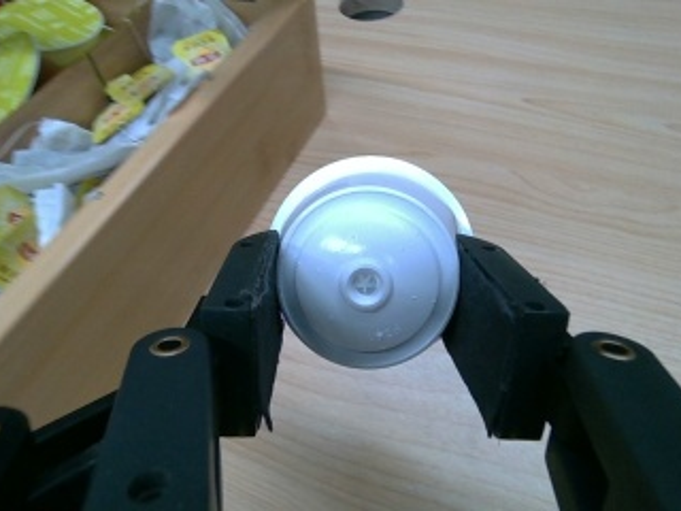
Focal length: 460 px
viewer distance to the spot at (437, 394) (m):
0.181
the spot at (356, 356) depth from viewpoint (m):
0.094
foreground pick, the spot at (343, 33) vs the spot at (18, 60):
spot at (18, 60)
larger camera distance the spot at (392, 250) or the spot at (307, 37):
spot at (307, 37)
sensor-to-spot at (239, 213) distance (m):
0.223
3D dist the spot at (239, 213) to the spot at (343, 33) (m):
0.190
